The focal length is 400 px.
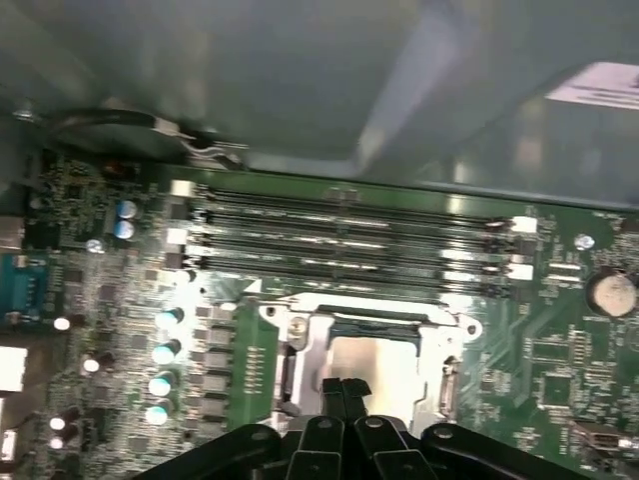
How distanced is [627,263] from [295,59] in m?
0.193

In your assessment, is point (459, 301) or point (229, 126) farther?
point (459, 301)

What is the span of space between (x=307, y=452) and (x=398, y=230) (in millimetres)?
114

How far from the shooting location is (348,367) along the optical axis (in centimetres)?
17.6

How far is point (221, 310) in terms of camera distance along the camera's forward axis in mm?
179

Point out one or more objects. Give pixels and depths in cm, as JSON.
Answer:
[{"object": "green board", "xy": [529, 341], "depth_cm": 18.8}, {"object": "cpu", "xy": [384, 365], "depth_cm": 17.6}]

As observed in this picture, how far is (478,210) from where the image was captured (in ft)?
0.610

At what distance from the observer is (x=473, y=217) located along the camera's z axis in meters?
0.185

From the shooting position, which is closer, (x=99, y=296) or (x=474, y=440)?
(x=474, y=440)

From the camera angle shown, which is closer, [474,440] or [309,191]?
[474,440]

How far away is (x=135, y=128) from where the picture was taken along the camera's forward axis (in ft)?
0.448

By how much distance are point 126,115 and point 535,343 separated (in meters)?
0.198

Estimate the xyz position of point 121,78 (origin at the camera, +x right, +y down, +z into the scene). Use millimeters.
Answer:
(-53, -45, 106)

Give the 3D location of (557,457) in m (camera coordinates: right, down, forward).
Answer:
(0.115, 0.102, 0.187)

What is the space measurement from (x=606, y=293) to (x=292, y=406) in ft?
0.509

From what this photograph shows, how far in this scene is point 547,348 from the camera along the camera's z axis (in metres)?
0.188

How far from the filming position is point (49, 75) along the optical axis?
0.103m

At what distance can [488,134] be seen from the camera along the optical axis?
11.1 centimetres
